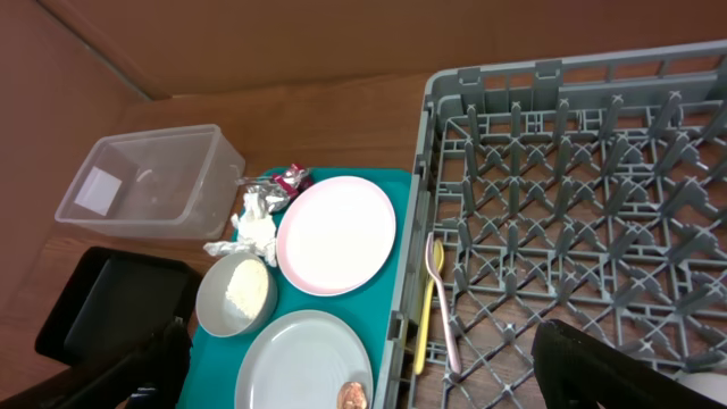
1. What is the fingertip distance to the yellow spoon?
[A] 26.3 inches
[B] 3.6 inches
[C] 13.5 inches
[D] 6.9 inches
C
